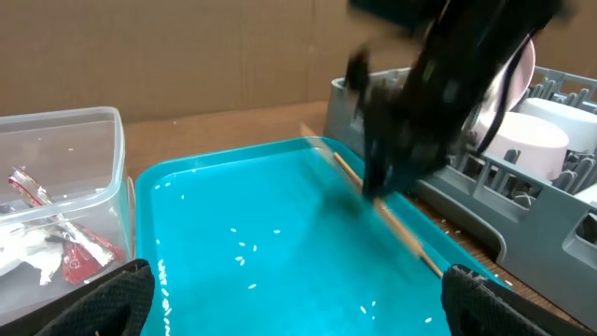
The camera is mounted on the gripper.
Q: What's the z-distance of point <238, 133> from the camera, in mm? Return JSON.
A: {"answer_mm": 537}
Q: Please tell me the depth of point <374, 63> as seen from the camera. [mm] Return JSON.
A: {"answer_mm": 689}
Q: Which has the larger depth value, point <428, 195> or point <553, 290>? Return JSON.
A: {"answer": "point <428, 195>"}
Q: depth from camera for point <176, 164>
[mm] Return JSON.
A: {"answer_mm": 414}
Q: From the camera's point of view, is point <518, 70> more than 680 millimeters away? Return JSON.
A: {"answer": false}
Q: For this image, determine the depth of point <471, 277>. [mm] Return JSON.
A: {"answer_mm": 82}
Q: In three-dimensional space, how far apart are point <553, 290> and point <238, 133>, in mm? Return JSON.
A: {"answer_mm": 465}
